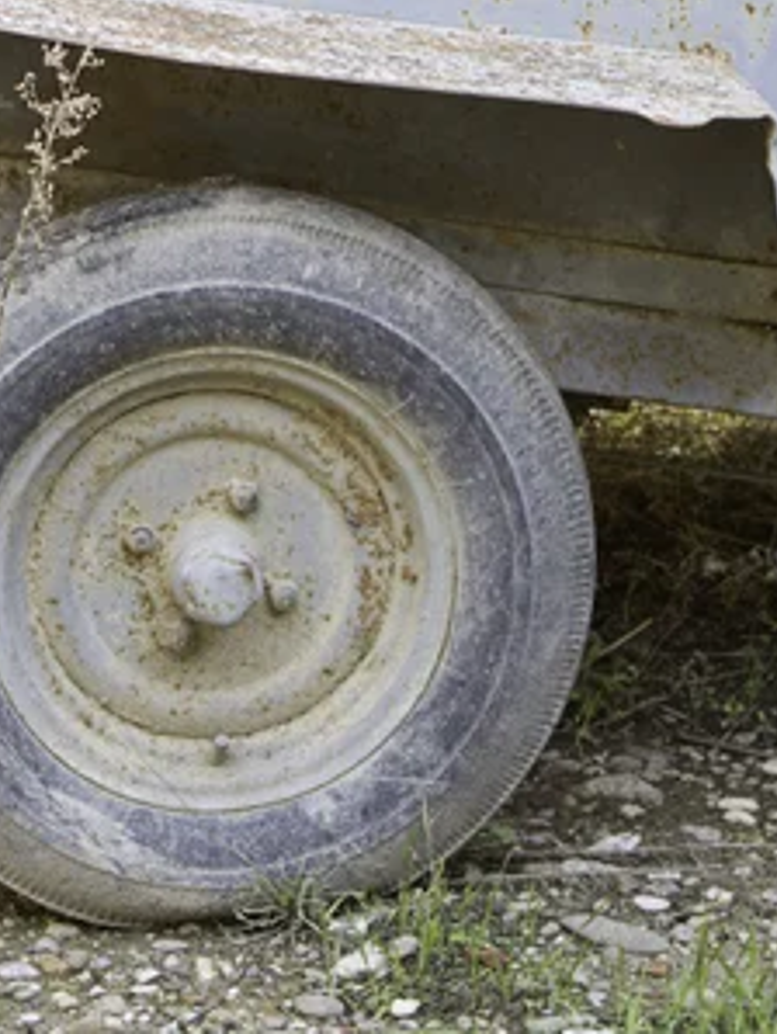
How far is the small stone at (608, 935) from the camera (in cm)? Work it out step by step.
Endpoints: (560, 921), (670, 948)
Physical size ≈ 12.5 cm
Size in the image = √((670 - 560)² + (948 - 921)²) = 113 px
Focal length ≈ 2760 px
Depth = focal length · physical size / size in the image = 2760 · 12.5 / 113 = 305.3 cm
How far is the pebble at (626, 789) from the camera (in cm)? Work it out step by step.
Endpoints: (583, 783), (662, 793)
Physical size ≈ 10.1 cm
Size in the image = √((662 - 583)² + (793 - 783)²) = 80 px
Depth = focal length · physical size / size in the image = 2760 · 10.1 / 80 = 348.4 cm
